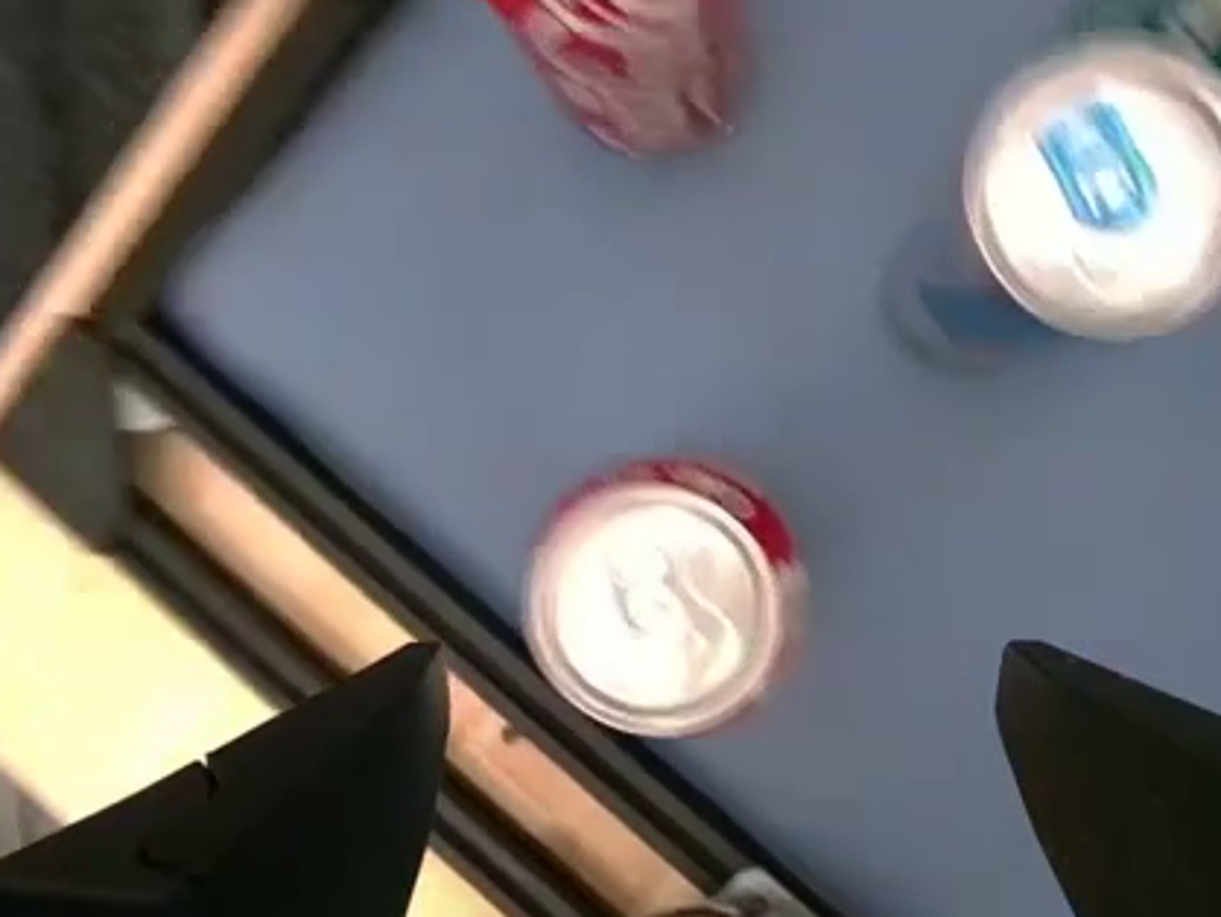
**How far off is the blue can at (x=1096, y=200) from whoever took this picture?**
17.9 cm.

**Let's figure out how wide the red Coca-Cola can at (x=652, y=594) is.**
6.0 cm.

